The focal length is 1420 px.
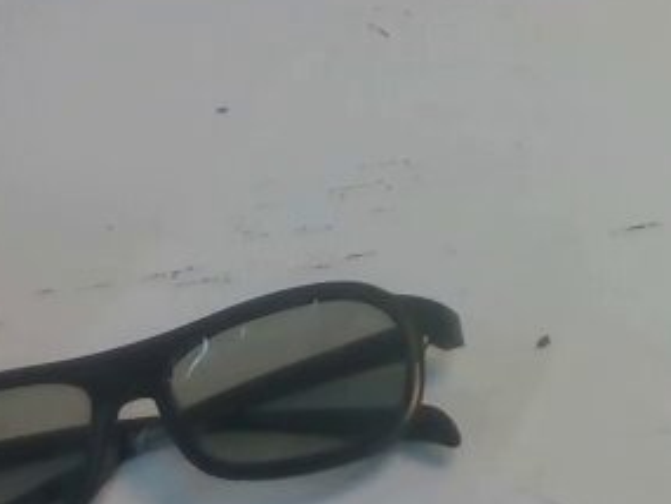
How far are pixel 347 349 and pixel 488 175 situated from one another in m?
0.10

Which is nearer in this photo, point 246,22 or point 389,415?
point 389,415

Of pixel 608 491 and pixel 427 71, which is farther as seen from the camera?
pixel 427 71

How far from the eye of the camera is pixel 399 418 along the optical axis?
357 mm

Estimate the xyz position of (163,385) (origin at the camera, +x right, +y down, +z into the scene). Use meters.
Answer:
(-0.044, 0.034, 0.372)

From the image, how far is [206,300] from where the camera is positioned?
44.1 centimetres

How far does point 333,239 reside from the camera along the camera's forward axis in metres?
0.45

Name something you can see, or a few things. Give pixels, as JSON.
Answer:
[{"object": "glasses", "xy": [173, 359]}]

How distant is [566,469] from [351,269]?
0.373 ft

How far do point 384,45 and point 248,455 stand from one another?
0.705 feet

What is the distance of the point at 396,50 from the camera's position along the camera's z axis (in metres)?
0.53

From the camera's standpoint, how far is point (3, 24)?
2.104ft

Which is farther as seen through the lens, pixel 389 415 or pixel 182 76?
pixel 182 76

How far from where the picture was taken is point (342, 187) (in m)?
0.47

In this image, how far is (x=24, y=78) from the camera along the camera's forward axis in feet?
1.95

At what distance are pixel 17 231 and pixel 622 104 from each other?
21.0 cm

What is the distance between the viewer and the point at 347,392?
36.9 centimetres

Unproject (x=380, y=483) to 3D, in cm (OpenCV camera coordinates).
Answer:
(1.1, 5.8, 35.7)
